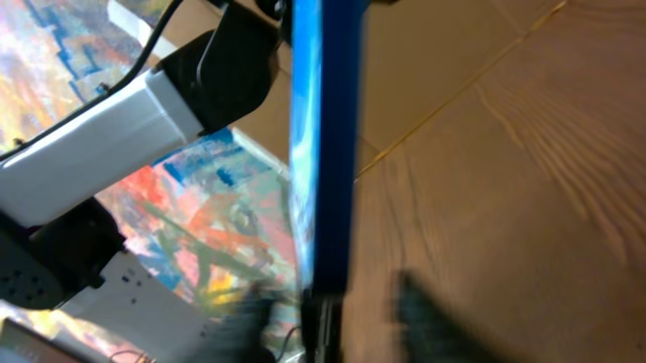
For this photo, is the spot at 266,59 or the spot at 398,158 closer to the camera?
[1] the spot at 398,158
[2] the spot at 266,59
2
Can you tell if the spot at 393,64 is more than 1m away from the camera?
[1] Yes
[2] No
2
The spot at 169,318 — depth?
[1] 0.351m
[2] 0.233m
1
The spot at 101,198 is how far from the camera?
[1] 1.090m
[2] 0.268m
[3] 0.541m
1
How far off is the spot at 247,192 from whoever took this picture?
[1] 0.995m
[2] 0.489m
1
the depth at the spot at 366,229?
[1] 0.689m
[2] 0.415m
1
